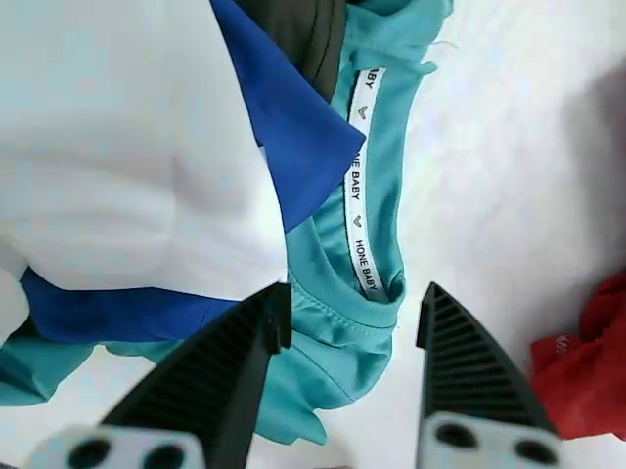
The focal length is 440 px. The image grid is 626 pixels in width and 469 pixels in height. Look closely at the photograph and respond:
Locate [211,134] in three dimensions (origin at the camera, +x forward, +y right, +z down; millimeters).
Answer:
(134, -31, -30)

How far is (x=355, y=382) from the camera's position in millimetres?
226

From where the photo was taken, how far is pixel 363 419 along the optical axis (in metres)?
0.254

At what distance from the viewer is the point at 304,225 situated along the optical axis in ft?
0.666

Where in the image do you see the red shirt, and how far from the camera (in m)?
[587,362], 0.206 m

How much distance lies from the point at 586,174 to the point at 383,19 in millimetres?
128

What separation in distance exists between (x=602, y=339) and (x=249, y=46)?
0.660 feet

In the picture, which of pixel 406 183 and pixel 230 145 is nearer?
pixel 230 145

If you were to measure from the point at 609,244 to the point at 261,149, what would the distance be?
0.580 feet

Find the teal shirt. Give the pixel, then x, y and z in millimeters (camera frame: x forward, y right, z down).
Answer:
(352, 333), at (218, 19, 49)

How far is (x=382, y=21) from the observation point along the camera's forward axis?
13.8 centimetres

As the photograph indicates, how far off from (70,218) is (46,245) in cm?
1.5

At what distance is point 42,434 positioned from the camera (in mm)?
255

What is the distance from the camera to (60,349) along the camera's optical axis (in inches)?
7.32

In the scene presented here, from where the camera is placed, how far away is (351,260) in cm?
21.1

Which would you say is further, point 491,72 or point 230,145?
point 491,72

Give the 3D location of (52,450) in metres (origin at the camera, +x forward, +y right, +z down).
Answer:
(0.069, -0.041, 0.034)

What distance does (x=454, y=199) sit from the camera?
0.677 feet

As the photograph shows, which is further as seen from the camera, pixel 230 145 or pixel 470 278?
pixel 470 278
